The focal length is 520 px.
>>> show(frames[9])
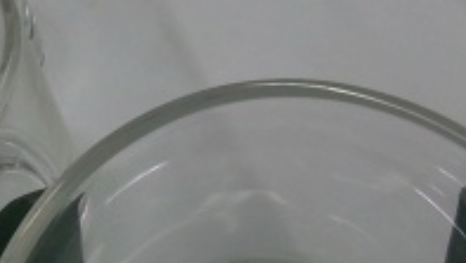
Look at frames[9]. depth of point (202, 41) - 21 cm
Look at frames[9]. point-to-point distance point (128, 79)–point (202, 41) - 3 cm
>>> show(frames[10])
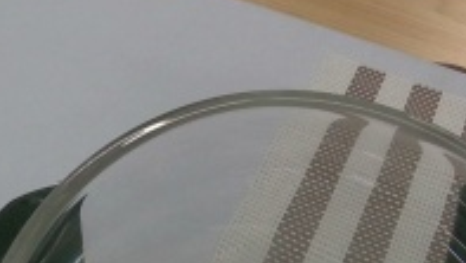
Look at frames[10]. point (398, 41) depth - 25 cm
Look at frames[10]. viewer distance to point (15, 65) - 21 cm
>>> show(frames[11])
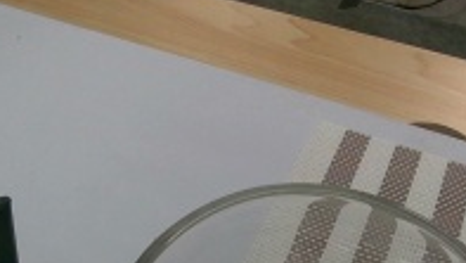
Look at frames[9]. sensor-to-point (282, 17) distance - 22 cm
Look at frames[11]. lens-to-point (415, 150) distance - 22 cm
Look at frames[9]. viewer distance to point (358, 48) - 21 cm
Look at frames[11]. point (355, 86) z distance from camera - 29 cm
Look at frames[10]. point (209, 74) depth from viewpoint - 21 cm
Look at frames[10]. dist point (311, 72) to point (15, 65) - 12 cm
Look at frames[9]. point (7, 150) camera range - 18 cm
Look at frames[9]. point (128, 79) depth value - 20 cm
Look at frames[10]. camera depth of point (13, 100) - 20 cm
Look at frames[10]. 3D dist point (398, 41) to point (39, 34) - 17 cm
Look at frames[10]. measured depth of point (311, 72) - 21 cm
